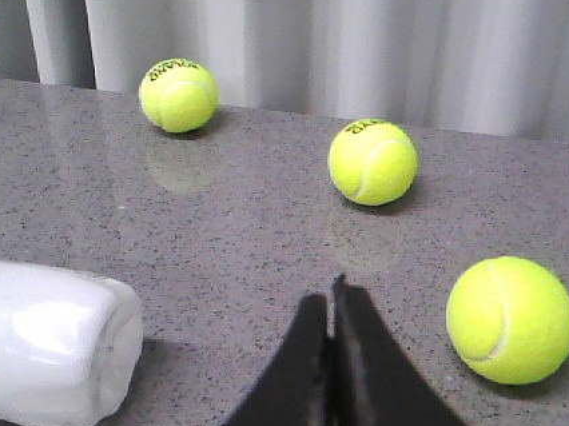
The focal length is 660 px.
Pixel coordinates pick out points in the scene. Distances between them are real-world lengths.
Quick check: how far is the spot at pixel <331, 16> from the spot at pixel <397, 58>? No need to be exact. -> ~7 cm
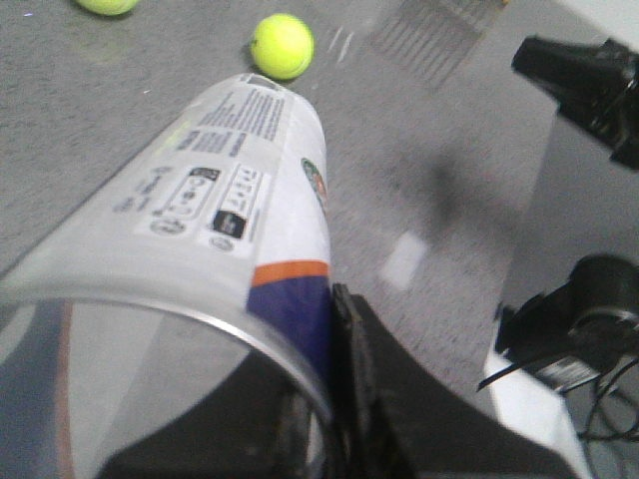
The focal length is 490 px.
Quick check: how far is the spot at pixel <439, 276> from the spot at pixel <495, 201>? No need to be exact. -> ~17 cm
